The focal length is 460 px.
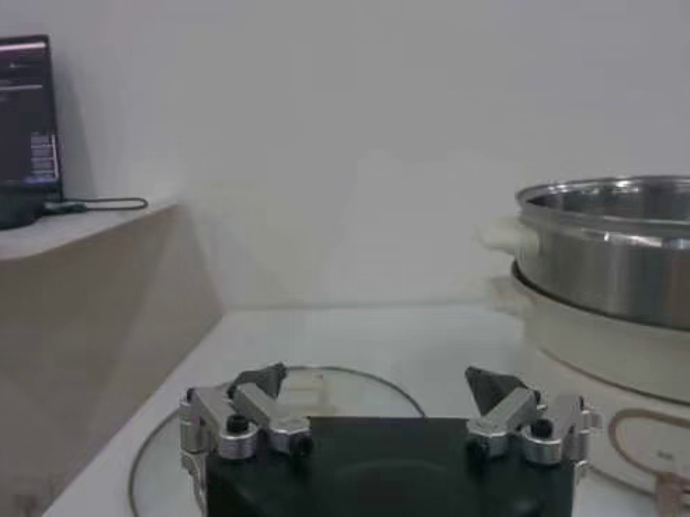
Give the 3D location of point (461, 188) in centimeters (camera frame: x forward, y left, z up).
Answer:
(73.8, -18.8, 11.1)

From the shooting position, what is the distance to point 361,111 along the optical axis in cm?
72.8

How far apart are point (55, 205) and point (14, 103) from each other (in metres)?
0.250

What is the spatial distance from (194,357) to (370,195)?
14.38 inches

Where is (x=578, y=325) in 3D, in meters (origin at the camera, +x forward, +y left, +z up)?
(0.359, -0.185, -0.053)

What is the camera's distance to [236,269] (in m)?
0.818

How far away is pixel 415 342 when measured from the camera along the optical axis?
25.72 inches

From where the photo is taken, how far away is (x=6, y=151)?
2.492ft

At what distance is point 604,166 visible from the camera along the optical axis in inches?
27.48

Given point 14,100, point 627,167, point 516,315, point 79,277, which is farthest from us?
point 79,277

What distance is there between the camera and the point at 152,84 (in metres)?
0.758

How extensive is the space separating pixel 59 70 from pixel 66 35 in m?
0.057

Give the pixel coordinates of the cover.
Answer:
(159, 451)

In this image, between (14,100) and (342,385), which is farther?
(14,100)

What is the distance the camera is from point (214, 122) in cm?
76.1

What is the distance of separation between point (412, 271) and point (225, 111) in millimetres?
404

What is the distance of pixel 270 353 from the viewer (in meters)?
0.656

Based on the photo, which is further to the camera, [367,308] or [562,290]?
[367,308]
